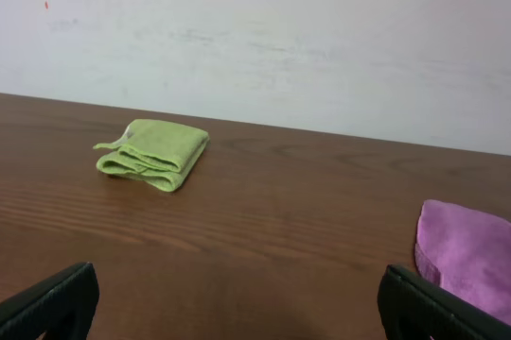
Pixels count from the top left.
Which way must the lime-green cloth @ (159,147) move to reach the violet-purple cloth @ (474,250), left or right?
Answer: right
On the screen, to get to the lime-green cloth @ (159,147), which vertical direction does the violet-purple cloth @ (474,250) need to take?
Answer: up
